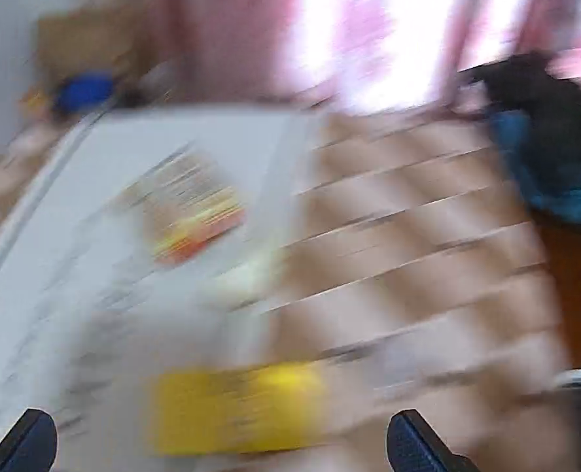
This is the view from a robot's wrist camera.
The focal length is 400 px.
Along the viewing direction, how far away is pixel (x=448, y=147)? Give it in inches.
15.9 inches
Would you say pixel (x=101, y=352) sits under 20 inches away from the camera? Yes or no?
yes
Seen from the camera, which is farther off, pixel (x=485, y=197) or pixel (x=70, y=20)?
pixel (x=70, y=20)
